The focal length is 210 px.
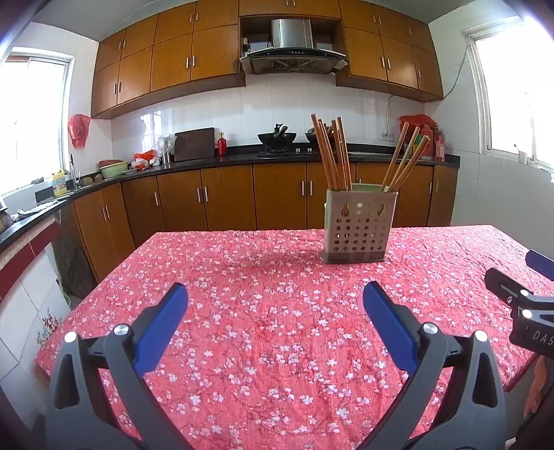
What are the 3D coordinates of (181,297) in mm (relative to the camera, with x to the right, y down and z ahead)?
(-51, 38, 103)

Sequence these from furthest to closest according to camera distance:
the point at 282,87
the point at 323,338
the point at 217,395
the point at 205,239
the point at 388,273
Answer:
1. the point at 282,87
2. the point at 205,239
3. the point at 388,273
4. the point at 323,338
5. the point at 217,395

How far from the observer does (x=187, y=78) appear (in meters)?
1.315

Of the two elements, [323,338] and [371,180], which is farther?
[371,180]

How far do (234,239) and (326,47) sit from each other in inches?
85.72

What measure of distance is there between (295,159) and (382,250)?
1.152 meters

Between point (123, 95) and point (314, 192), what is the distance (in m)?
1.954

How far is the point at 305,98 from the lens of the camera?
1737mm

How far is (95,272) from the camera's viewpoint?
3.475 ft

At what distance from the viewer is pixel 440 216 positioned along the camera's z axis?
158.9cm

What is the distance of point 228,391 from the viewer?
16.3 cm

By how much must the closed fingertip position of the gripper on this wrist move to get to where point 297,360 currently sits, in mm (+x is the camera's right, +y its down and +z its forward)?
(24, 114, 72)

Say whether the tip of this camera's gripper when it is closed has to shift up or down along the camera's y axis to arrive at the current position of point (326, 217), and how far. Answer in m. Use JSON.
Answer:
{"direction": "up", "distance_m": 0.050}

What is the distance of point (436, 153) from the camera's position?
58.83 inches

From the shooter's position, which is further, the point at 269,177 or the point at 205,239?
the point at 269,177

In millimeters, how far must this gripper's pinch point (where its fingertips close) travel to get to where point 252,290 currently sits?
210

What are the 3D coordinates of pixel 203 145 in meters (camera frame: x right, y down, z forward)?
(-0.673, -0.749, 1.802)

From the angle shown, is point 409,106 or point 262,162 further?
point 409,106

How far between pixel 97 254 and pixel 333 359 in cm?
160.9

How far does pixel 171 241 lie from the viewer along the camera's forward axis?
50.0 centimetres

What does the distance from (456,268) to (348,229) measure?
268 mm

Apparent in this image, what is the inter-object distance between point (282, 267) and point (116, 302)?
31.2 centimetres

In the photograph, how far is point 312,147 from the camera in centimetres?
162.4

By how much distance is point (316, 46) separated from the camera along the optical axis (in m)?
1.530

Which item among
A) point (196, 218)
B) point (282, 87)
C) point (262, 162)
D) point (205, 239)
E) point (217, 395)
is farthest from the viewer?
point (282, 87)

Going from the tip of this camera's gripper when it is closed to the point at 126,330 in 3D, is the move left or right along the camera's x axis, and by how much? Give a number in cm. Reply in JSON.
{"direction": "left", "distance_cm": 6.0}

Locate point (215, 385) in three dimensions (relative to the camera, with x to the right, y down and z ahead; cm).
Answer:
(-6.2, 16.5, 16.8)
